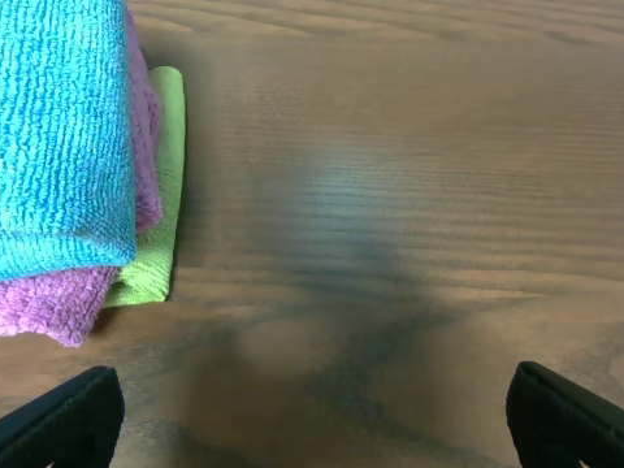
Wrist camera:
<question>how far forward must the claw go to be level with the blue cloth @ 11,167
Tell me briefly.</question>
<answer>3.0 centimeters forward.</answer>
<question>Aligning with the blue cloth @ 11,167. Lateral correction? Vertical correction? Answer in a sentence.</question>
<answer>It needs 7.3 centimeters left and 4.1 centimeters up.</answer>
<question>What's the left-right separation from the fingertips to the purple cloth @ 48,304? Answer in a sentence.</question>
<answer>My estimate is 8.7 centimeters left.</answer>
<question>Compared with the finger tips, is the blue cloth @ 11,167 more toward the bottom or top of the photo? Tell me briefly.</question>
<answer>The blue cloth @ 11,167 is nearer the top of the photo than the finger tips.</answer>
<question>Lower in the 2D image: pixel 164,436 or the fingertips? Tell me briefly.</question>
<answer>Pixel 164,436 is lower in the 2D image.</answer>
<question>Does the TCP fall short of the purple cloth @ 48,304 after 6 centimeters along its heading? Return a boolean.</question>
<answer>False</answer>
